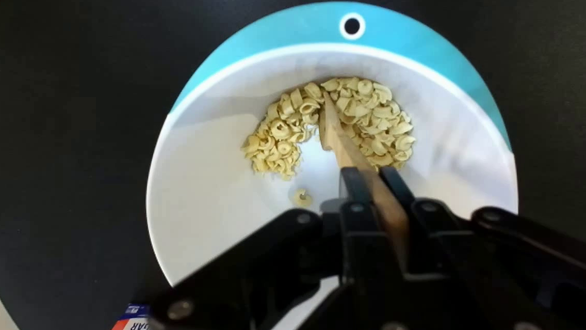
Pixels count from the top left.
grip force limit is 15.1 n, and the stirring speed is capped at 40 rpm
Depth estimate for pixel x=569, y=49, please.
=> 358 millimeters
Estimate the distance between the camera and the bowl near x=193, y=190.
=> 345 millimeters
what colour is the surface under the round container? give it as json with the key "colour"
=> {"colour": "black"}
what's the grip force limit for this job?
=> 15.1 n
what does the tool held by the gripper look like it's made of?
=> wood
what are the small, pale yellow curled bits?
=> looks like dry pasta
